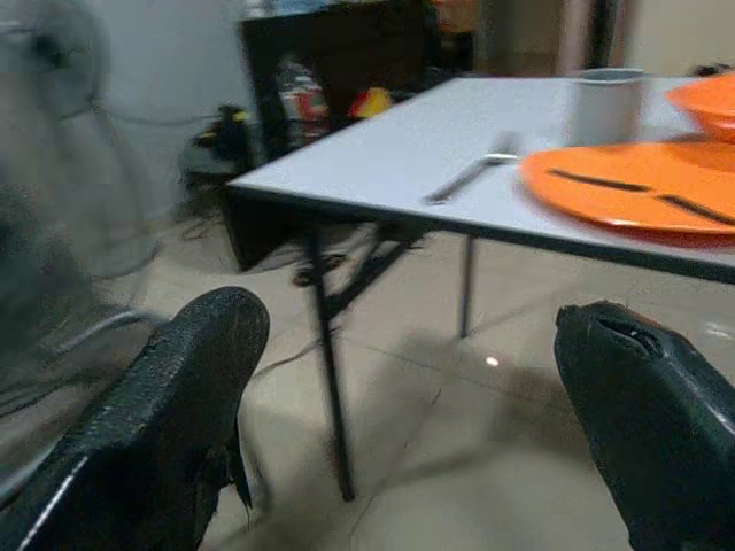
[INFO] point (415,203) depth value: 0.474 m
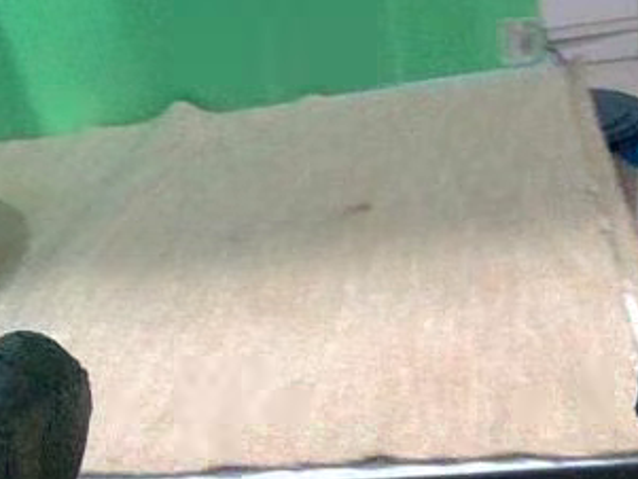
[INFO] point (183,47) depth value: 0.528 m
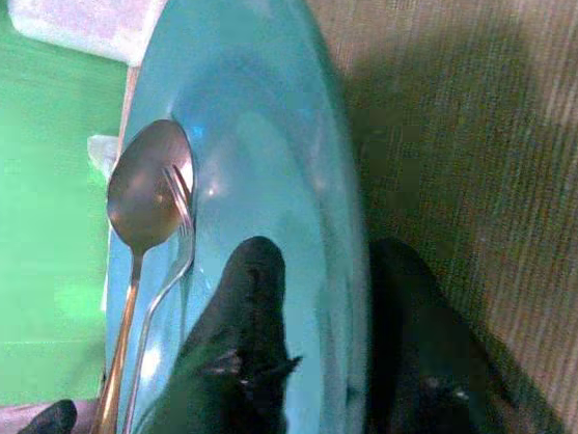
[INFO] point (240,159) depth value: 0.144 m
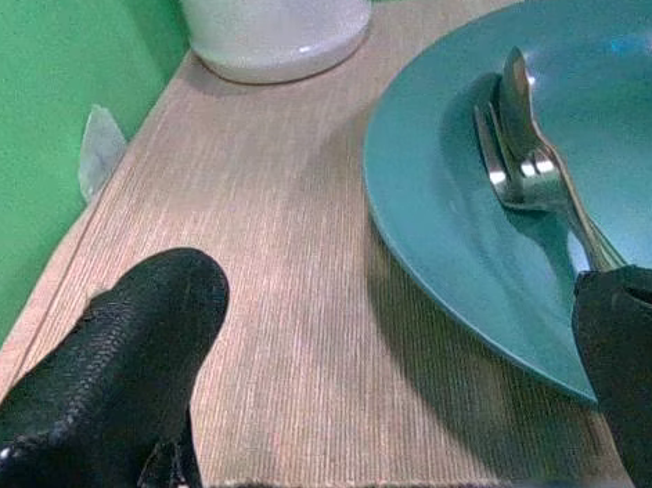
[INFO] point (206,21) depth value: 0.291 m
